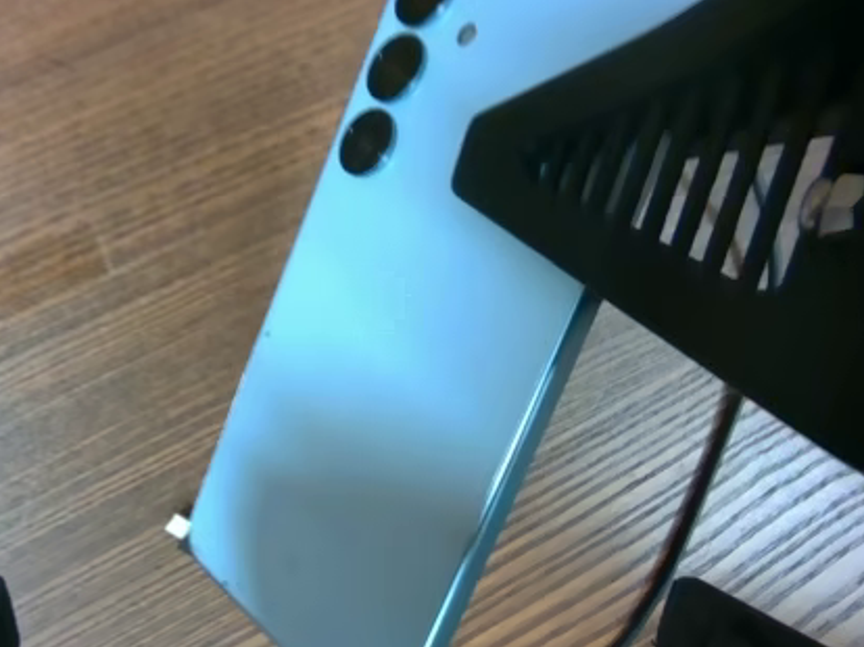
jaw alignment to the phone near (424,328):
15 mm to the right; 25 mm up.
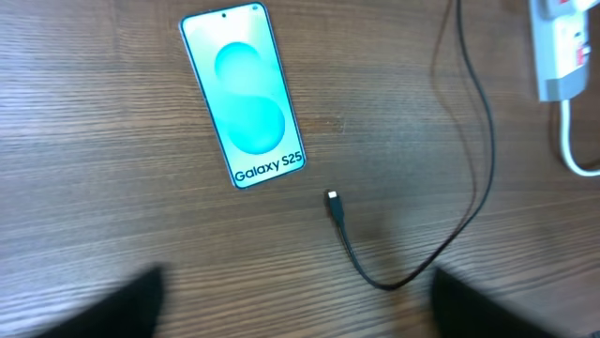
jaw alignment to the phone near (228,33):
57 mm to the left; 64 mm up.
